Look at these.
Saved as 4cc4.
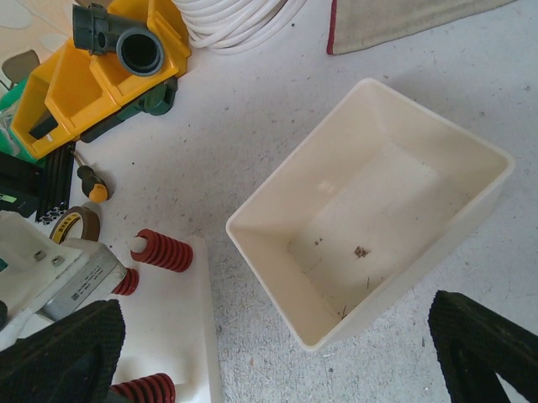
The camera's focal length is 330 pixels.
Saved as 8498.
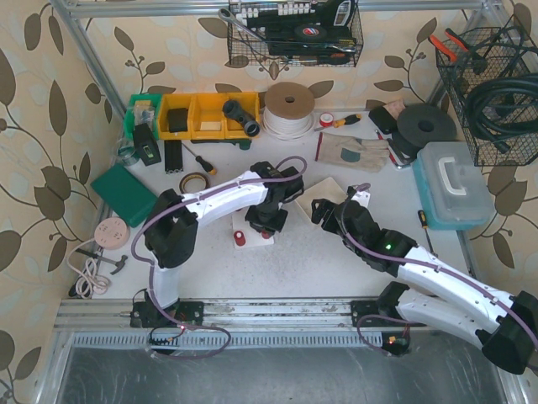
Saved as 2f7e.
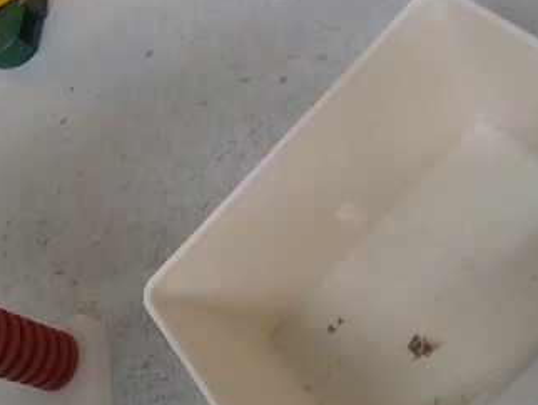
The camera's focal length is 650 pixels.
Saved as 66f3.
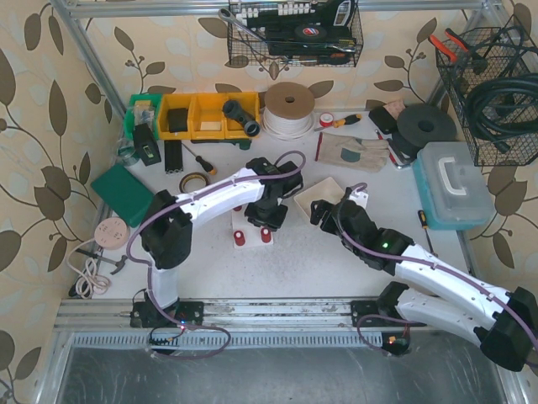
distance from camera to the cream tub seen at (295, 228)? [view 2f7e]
About 244 millimetres

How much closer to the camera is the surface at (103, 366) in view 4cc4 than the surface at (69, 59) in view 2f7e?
347 millimetres

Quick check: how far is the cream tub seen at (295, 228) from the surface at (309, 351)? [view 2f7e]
About 54 millimetres

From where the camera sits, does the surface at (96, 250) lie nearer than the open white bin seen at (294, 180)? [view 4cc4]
Yes

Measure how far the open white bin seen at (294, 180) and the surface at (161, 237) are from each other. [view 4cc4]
About 136 millimetres

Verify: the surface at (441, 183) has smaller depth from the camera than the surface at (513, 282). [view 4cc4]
No

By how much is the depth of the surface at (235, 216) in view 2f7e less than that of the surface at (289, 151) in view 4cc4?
97 millimetres

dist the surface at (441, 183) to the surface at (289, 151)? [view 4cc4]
About 140 millimetres

